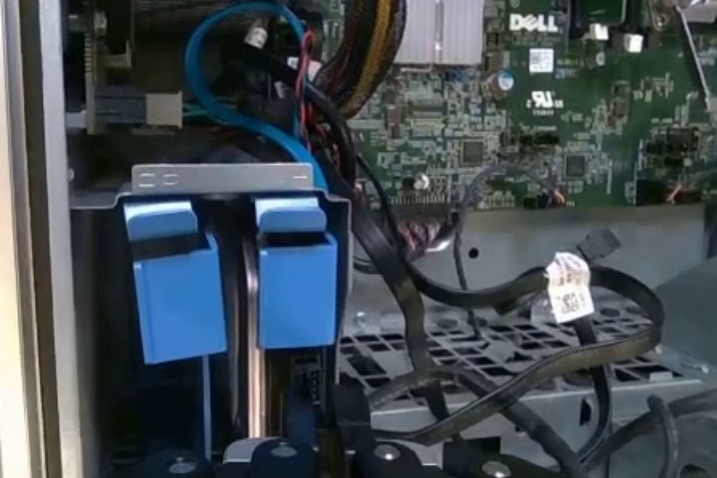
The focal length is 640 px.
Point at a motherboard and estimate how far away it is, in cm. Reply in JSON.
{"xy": [550, 71], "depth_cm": 31.4}
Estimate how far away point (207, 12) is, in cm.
21.4
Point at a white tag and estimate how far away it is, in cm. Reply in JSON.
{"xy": [568, 275], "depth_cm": 19.5}
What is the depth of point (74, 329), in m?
0.141
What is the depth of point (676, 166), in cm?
33.3
